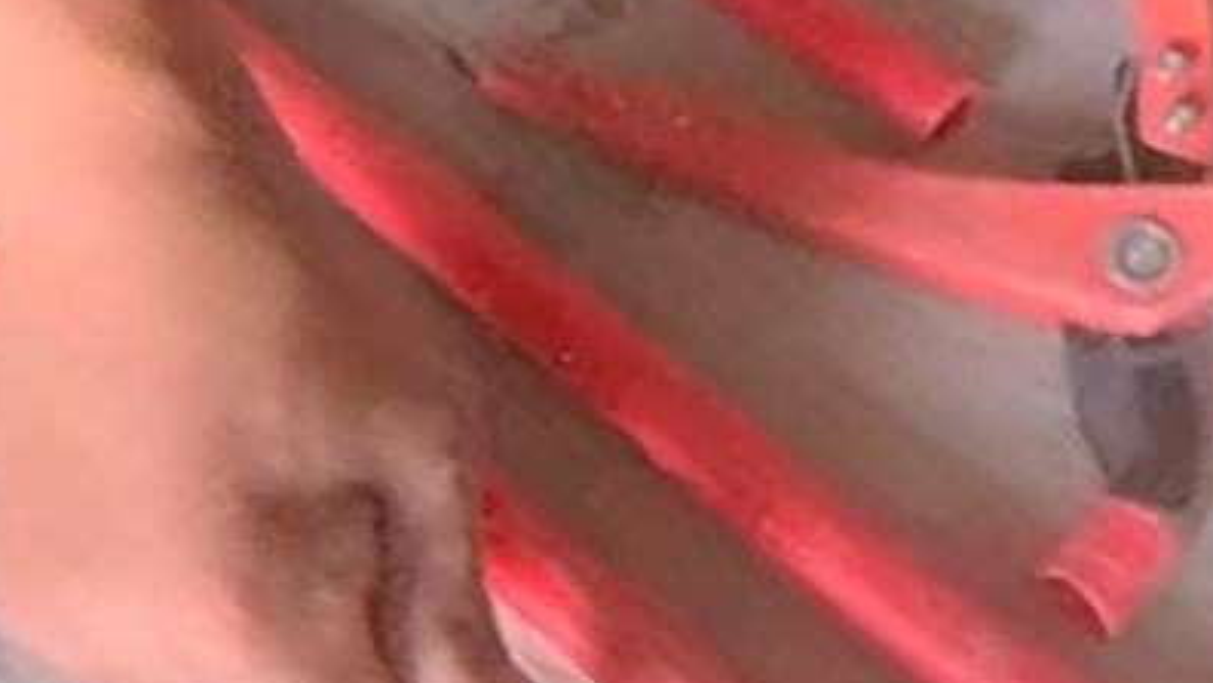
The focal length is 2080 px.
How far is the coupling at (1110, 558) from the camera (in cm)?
43.4
